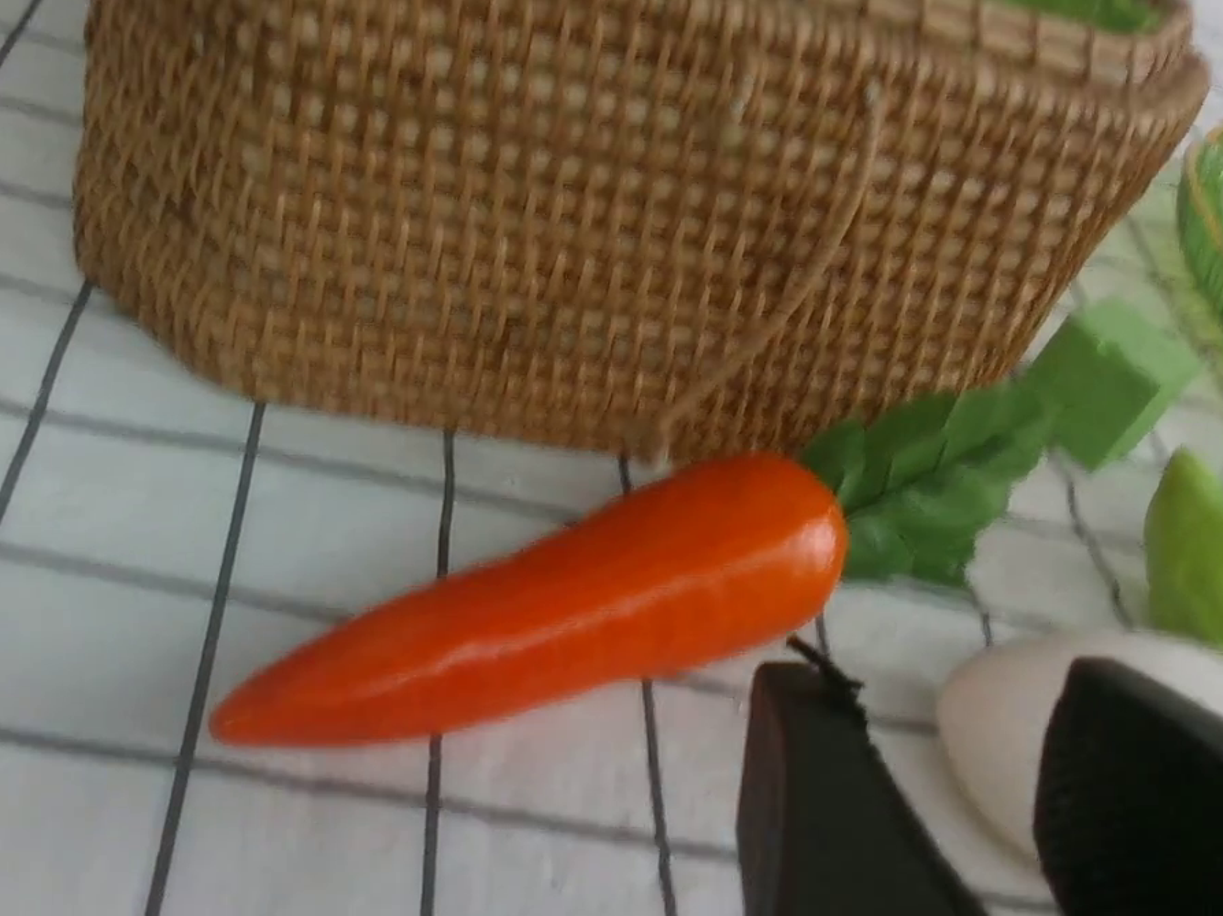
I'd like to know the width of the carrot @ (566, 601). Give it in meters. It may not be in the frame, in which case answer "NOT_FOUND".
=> 0.032 meters
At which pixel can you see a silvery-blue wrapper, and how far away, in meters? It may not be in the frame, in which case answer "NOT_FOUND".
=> NOT_FOUND
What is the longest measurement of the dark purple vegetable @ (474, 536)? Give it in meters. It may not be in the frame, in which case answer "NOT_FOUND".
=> NOT_FOUND
